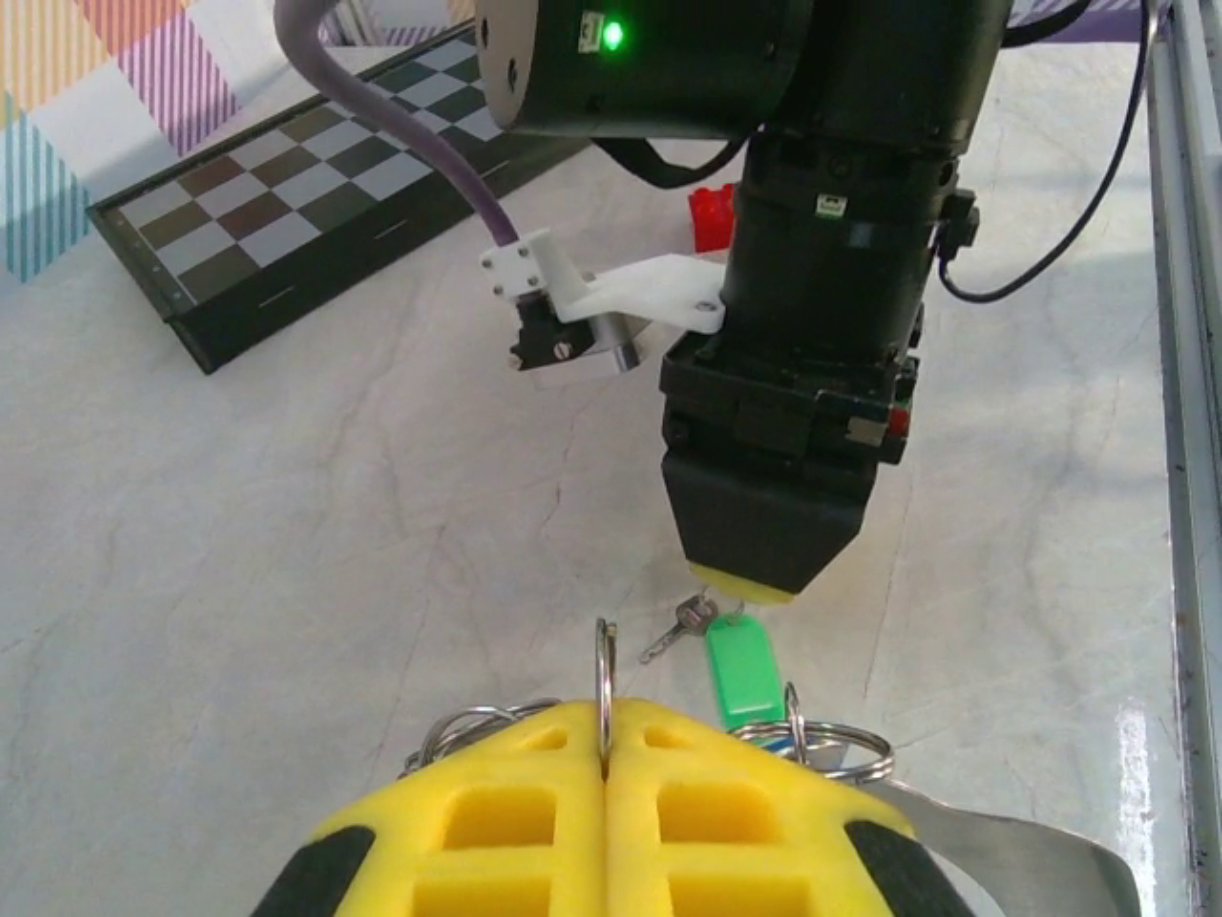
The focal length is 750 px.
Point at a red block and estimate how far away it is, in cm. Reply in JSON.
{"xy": [711, 205], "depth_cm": 41.9}
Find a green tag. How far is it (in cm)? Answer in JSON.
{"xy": [739, 648], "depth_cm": 27.4}
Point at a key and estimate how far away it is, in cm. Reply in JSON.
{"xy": [697, 612], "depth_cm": 28.7}
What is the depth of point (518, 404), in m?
0.376
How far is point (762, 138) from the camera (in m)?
0.178
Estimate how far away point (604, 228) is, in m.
0.459
